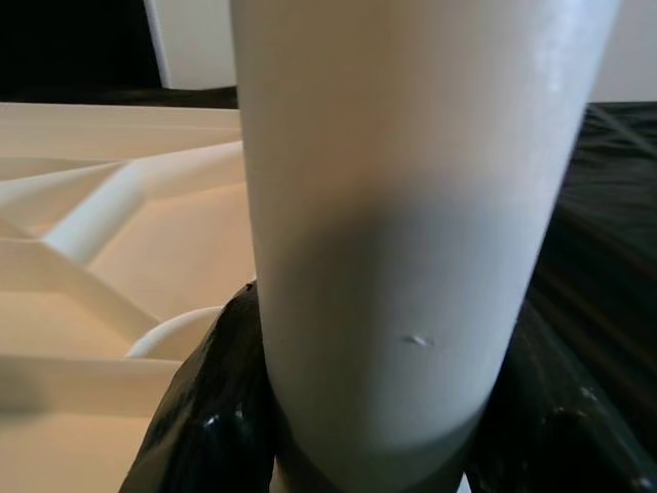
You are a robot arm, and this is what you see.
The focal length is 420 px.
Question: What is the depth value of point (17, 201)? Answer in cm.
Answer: Roughly 20.2cm.

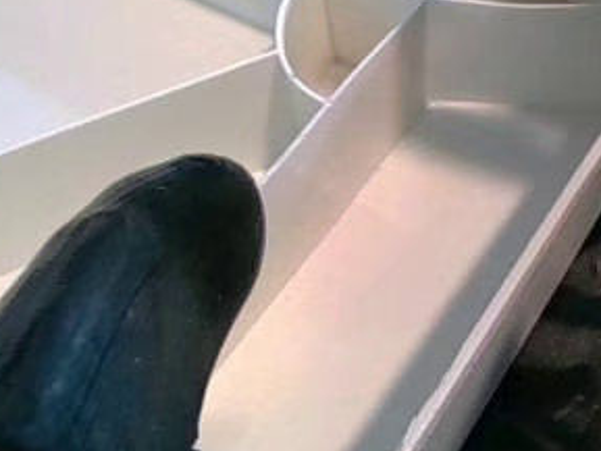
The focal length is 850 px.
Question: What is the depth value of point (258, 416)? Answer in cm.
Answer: Roughly 14.0cm.

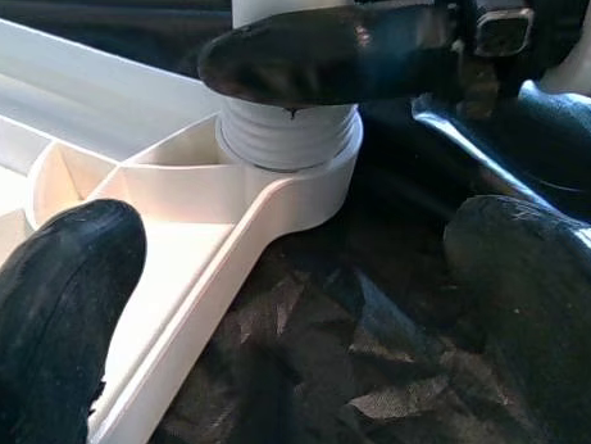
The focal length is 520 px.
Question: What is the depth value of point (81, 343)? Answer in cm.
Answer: Roughly 6.9cm.

